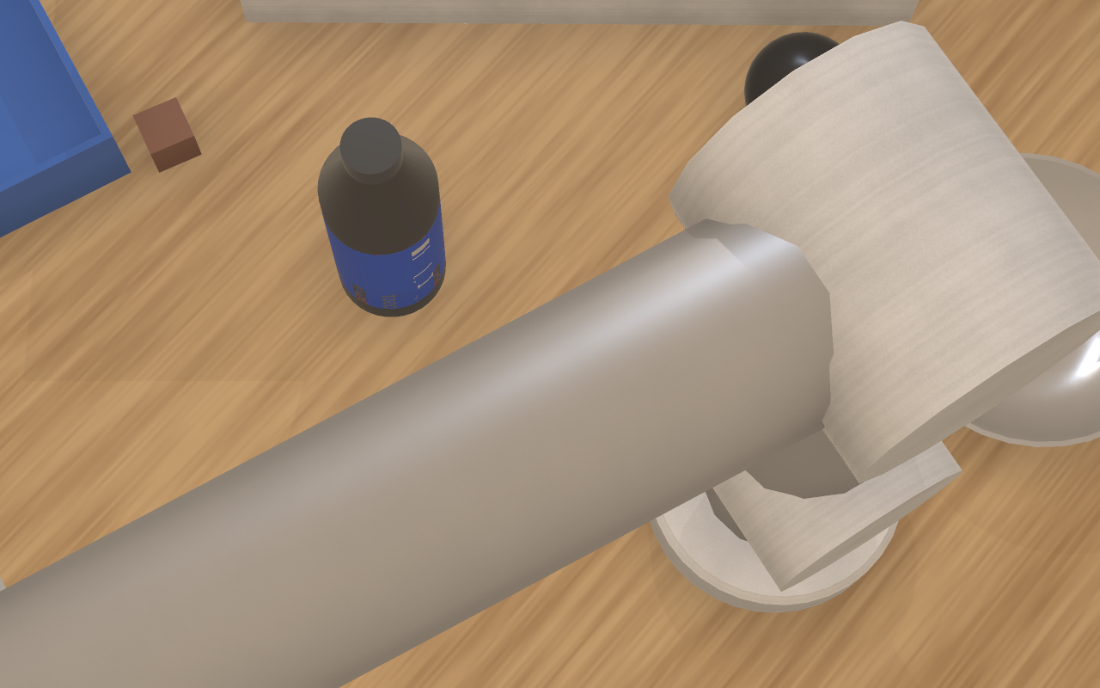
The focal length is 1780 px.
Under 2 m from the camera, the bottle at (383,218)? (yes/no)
yes
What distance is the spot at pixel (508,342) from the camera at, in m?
0.578
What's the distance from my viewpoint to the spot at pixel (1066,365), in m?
1.017
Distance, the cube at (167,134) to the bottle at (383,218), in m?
0.195
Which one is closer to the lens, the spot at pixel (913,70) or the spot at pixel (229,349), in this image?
spot at pixel (913,70)
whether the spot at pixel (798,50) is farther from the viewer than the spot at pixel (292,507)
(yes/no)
yes
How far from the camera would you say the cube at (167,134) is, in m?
1.022
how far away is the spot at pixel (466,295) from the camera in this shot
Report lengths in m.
1.026
